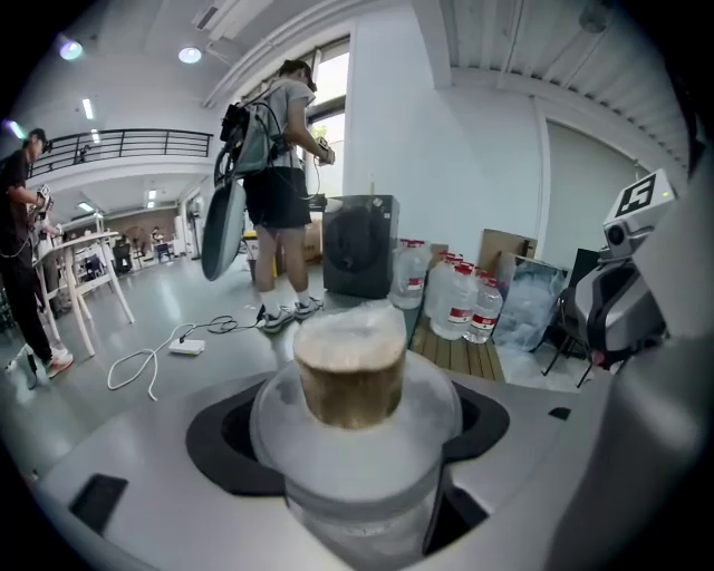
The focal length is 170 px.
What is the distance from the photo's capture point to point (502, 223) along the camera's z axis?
1342 mm

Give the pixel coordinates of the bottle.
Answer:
(354,386)

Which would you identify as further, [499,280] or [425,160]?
[425,160]

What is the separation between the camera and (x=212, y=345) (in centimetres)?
78.3

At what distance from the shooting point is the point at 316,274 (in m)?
2.021

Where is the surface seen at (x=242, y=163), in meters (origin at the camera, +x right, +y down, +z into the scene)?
(-0.452, -0.501, 0.511)

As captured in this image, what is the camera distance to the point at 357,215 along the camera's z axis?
1.261 metres

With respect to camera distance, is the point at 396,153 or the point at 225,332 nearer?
the point at 225,332

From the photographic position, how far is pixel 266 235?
837 millimetres

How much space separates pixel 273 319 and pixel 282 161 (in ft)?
2.847

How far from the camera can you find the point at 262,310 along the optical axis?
98.2cm

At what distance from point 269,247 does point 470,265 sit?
4.101 feet

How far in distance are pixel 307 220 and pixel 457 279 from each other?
3.127 ft

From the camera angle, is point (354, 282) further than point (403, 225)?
No

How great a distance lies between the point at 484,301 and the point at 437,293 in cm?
37.2

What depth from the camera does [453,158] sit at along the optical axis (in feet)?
4.481

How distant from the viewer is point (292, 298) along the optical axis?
144.5 cm

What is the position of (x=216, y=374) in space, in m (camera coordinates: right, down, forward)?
(-0.653, 0.412, 0.612)
